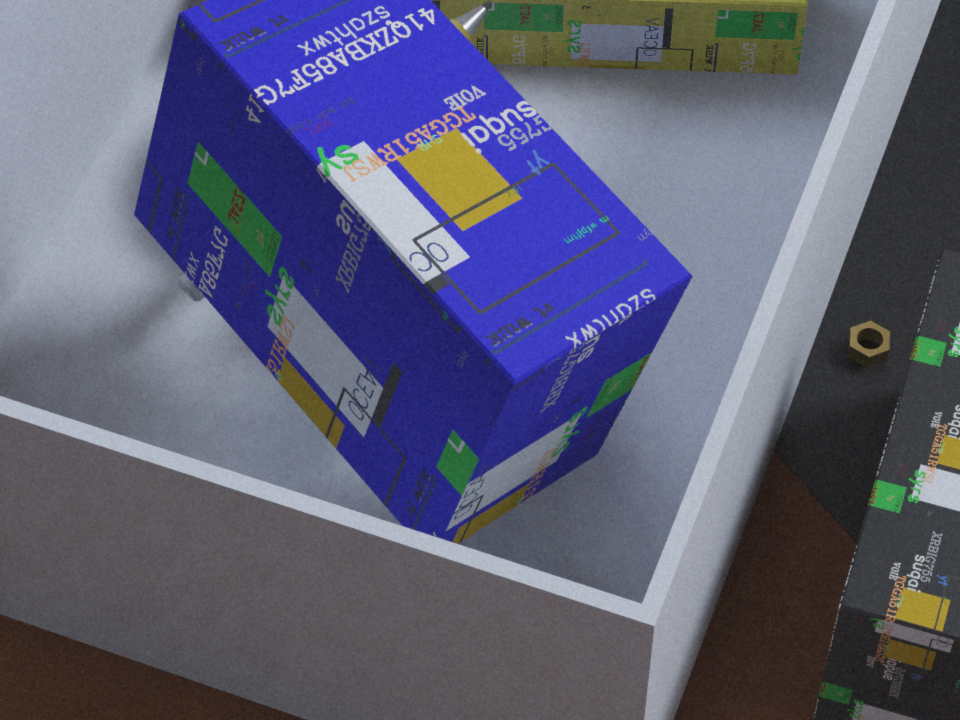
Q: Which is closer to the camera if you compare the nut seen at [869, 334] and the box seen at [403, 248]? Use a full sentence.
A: Comparing the nut seen at [869, 334] with the box seen at [403, 248], the nearer to the camera is the box.
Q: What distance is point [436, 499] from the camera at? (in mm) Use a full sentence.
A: The range from the camera to point [436, 499] is 693 millimetres.
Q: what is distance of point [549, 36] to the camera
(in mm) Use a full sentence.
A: The photo places point [549, 36] at a depth of 877 millimetres.
